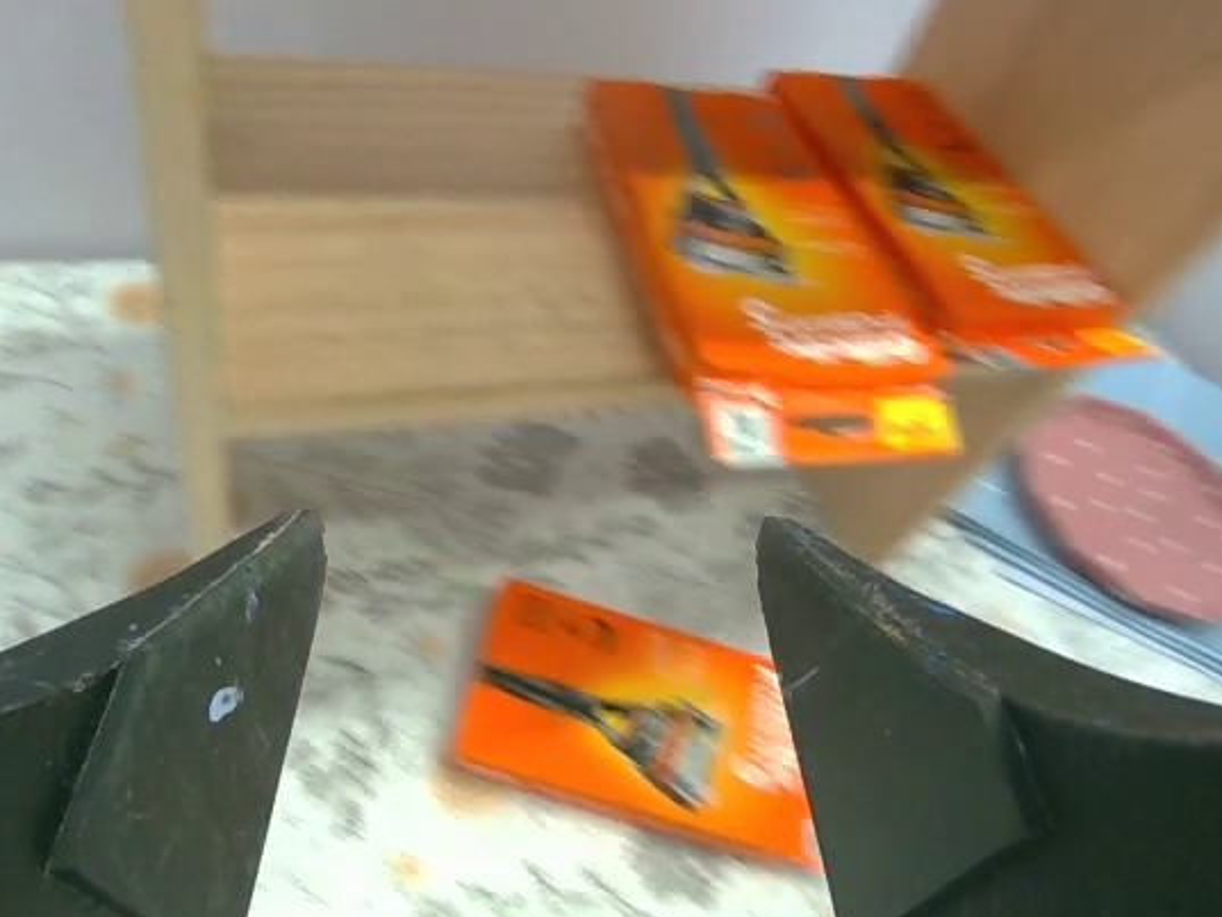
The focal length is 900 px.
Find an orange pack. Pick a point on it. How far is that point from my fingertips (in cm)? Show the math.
Where the fingertips would meet: at (538, 535), depth ≈ 14.9 cm
Orange pack: at (613, 713), depth ≈ 44.1 cm
Forward = object depth − fingertip depth = 44.1 − 14.9 = 29.2 cm
Right of the fingertips ≈ 3.5 cm
Down from the fingertips ≈ 12.4 cm
Distance = √(forward² + right² + down²) = √(29.2² + 3.5² + 12.4²) = 31.9 cm
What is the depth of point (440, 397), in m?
0.29
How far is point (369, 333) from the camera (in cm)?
30.0
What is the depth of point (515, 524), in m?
0.53
